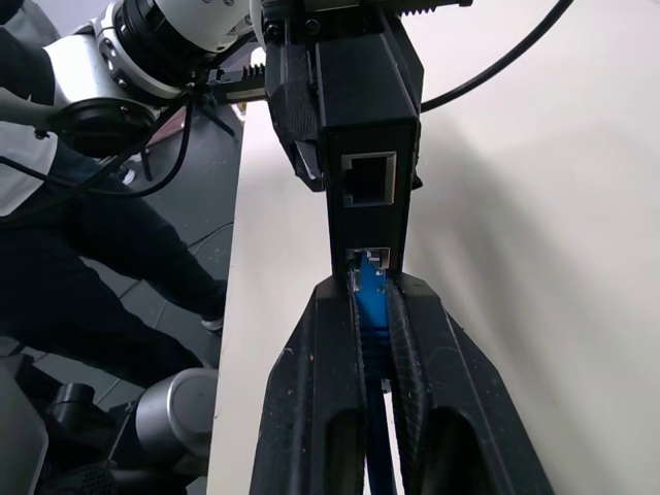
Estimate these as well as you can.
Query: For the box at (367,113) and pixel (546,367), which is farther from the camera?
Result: pixel (546,367)
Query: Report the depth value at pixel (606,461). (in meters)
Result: ~0.151 m
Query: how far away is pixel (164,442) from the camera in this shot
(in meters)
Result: ~0.332 m
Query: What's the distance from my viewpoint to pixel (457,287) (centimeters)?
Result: ~22.2 cm
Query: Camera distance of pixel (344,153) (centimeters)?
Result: ~8.2 cm
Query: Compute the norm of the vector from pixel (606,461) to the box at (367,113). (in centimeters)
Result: ~16.2 cm
